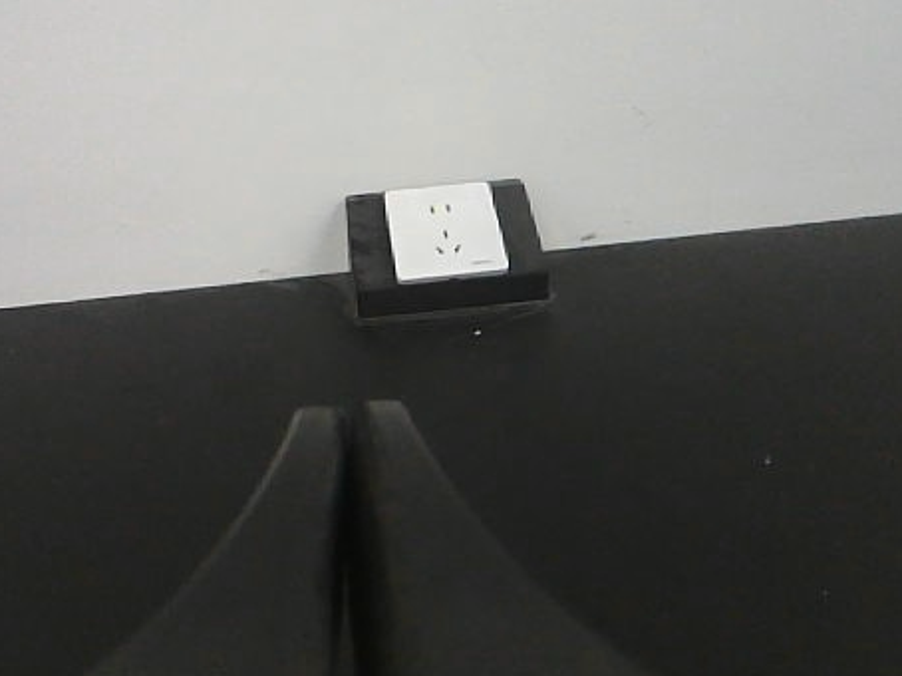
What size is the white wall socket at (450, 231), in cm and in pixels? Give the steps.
True size ≈ 8.5 cm
Edges: (390, 238), (499, 226)
Apparent size = √((499 − 390)² + (238 − 226)²) = 110 px
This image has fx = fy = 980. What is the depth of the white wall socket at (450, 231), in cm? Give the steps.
Distance = focal length × true size / apparent size = 980 × 8.5 / 110 = 75.7 cm
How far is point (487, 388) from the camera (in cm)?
63.6
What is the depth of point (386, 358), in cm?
68.1
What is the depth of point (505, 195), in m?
0.780
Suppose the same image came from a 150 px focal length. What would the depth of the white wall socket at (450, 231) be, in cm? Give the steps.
Distance = focal length × true size / apparent size = 150 × 8.5 / 110 = 11.6 cm
